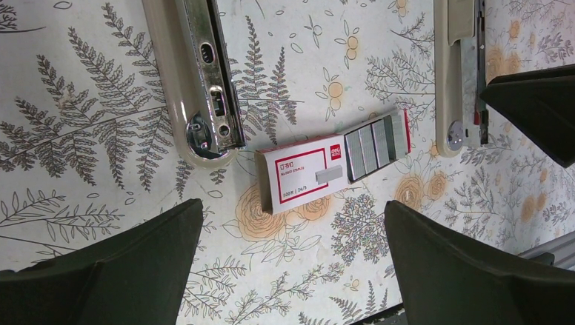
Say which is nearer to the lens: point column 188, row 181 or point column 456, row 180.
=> point column 188, row 181
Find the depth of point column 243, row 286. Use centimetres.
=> 21.2 centimetres
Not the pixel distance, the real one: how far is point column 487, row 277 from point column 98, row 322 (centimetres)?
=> 8.9 centimetres
